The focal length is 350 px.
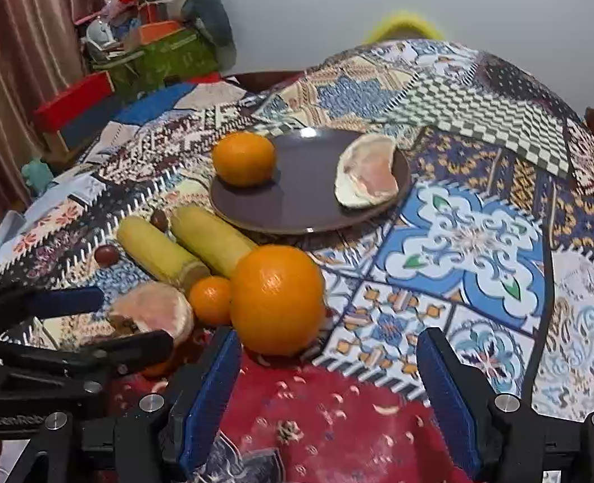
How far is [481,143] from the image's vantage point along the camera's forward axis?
0.356 m

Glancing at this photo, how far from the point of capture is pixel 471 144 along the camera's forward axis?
1.170 feet

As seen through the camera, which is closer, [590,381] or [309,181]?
[590,381]

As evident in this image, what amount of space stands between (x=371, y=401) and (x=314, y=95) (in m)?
0.464

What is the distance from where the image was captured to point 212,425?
3.18 inches

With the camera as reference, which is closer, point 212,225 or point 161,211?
point 212,225

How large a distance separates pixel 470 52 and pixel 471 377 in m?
0.683

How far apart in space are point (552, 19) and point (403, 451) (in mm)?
1513

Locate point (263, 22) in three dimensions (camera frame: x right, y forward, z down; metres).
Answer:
(-0.180, 1.437, -1.051)

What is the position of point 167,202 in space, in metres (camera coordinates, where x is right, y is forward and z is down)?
(-0.136, 0.345, -0.041)

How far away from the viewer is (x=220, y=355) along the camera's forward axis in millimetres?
98

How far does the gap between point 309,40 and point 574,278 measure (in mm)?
1557

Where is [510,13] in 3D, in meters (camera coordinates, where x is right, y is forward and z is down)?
(0.799, 0.941, -0.900)

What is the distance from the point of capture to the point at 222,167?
1.077 feet

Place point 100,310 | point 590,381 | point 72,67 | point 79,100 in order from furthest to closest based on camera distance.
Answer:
point 72,67 → point 79,100 → point 100,310 → point 590,381

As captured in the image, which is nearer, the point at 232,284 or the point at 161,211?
the point at 232,284

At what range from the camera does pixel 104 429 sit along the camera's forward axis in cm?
6.6

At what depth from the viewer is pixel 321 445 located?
157 mm

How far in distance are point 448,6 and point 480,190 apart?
1.233m

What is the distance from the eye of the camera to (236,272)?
0.200m

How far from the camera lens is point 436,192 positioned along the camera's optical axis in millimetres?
293

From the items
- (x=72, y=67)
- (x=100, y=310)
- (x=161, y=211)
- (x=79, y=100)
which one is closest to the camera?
(x=100, y=310)

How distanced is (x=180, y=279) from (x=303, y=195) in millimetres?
141
